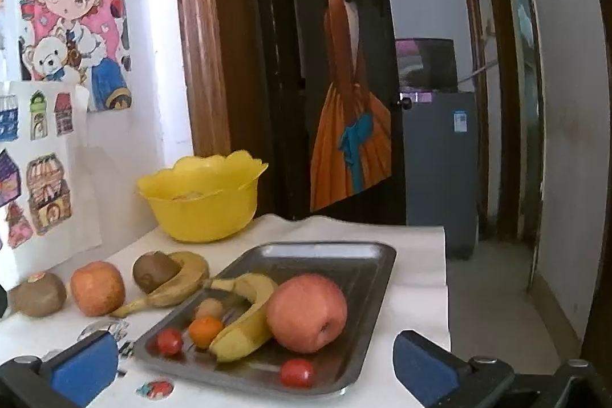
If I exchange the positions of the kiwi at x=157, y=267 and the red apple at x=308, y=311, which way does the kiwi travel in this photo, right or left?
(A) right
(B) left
A
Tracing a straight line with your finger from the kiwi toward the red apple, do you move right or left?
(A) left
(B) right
B
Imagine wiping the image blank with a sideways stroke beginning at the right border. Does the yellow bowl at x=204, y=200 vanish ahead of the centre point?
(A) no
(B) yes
A
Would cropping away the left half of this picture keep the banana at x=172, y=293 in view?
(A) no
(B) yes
A
